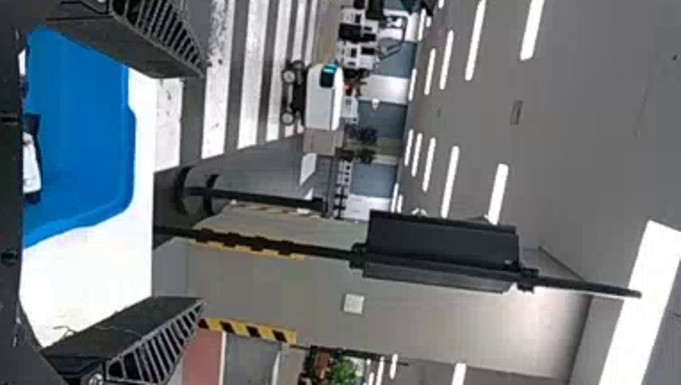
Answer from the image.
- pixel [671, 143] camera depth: 7 feet.
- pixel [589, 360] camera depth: 8 feet.
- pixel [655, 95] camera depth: 7 feet.
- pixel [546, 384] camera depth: 9 feet.
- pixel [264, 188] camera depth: 15 feet.
